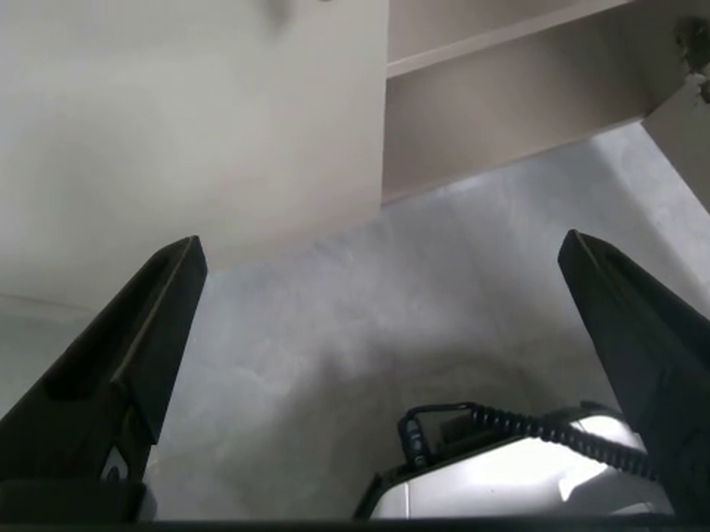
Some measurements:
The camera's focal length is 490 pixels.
Distance of pixel <676, 37> from the lens (m)? Leave out the unit.
0.582
Estimate the distance between the camera and pixel <264, 65>. Measure in m. Leave out the unit.
0.266
how far apart pixel <264, 65> and pixel <256, 336>
Measure in m. Leave out the unit.
0.516
So is pixel <342, 192> further from the camera than 1.3 metres, would you say? Return a boolean.
false
What depth does the camera see pixel <707, 182> at (m)? Leave out the unit.
0.601
Tell me the distance from the viewpoint to pixel <275, 272>. Measure in m. Leave out the unit.
0.740
Estimate the real-world distance between pixel <443, 324> and pixel <275, 272>. Measure in m. Leave out the unit.
0.266
